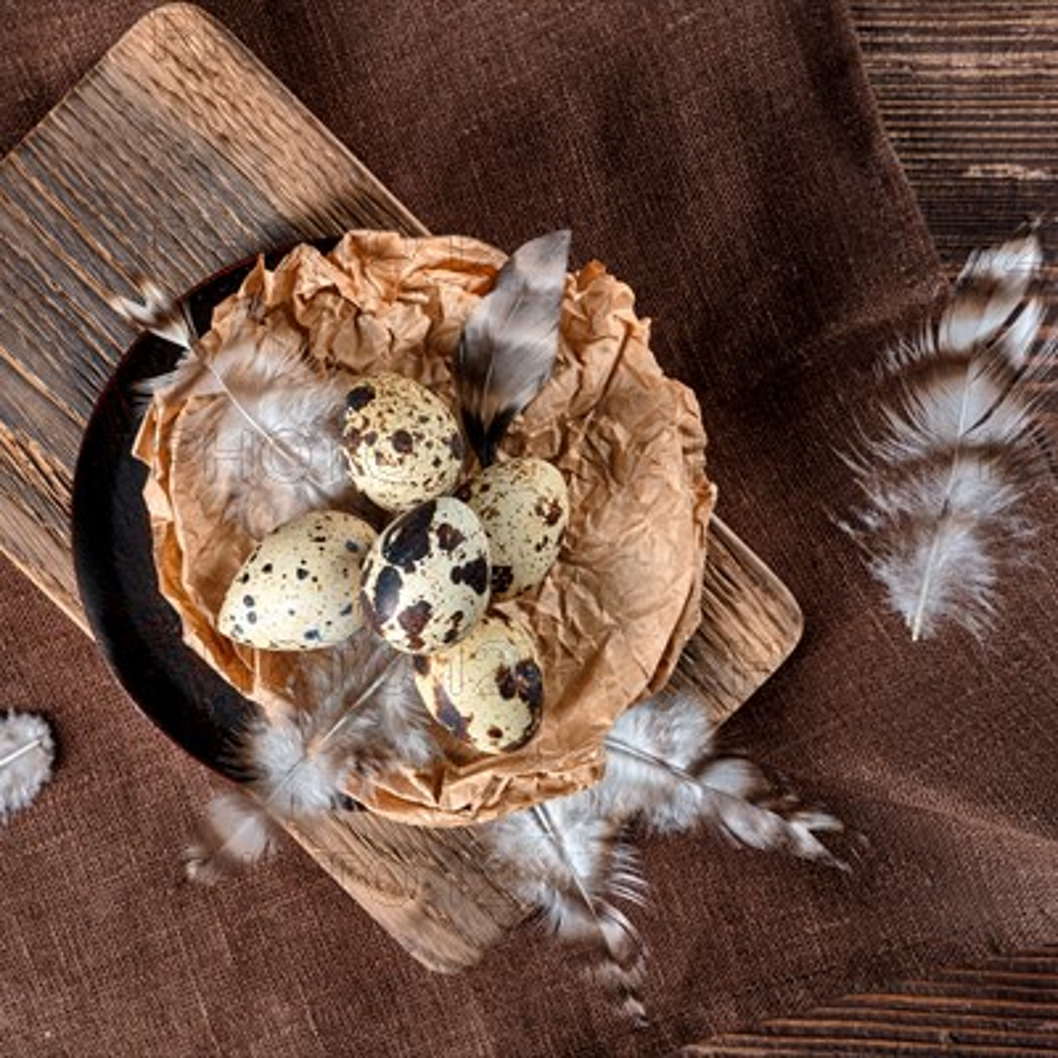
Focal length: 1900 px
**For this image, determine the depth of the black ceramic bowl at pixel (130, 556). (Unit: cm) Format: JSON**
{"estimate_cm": 39}

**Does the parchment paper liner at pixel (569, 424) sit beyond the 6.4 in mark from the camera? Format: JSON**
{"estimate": true}

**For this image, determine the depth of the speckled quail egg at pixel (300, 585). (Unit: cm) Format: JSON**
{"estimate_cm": 36}

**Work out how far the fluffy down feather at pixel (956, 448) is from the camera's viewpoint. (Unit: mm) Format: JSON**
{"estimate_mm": 431}

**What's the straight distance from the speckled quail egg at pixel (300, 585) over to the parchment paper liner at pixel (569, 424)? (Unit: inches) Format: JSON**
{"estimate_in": 3}

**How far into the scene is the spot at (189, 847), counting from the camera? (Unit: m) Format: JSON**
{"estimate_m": 0.44}

